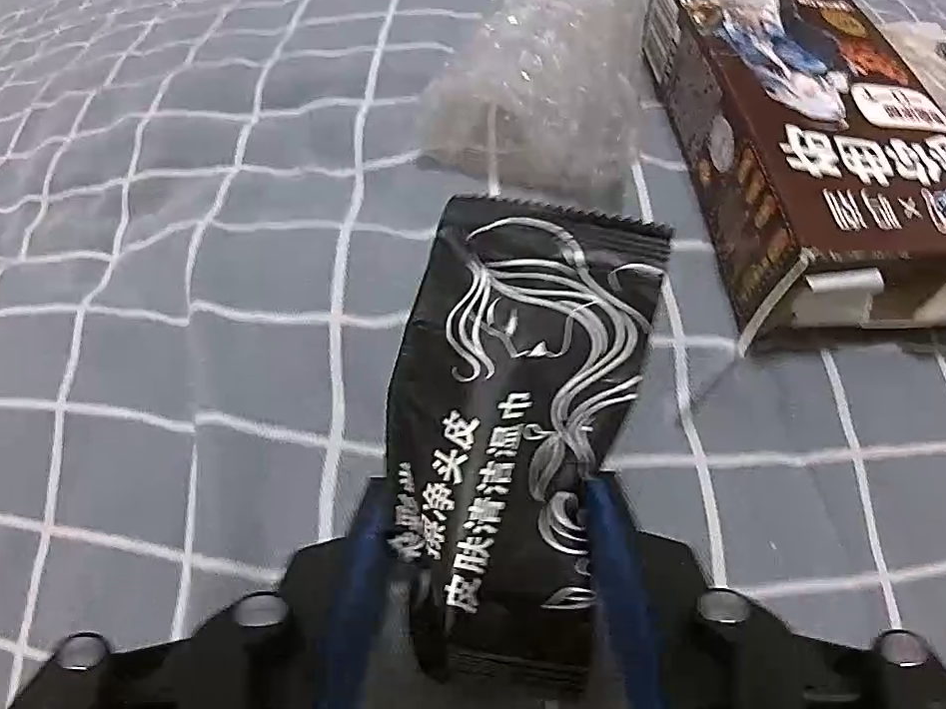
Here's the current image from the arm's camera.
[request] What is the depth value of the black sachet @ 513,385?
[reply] about 124 mm
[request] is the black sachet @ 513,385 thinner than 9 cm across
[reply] yes
